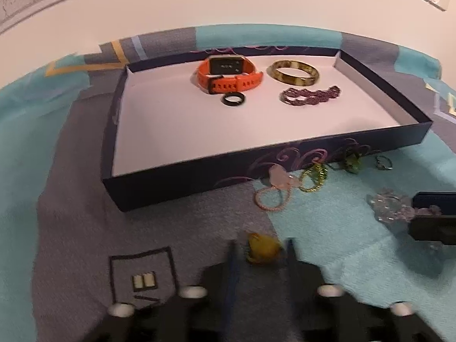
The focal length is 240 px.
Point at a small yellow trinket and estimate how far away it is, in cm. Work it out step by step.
Pixel: (261, 246)
Edge pixels: (263, 265), (264, 234)
Apparent size = √((264 − 263)² + (265 − 234)²) = 31 px
True size ≈ 1.7 cm
Depth = focal length × true size / apparent size = 240 × 1.7 / 31 = 13.2 cm
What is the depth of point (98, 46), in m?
0.24
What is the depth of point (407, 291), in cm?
11.9
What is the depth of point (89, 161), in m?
0.16
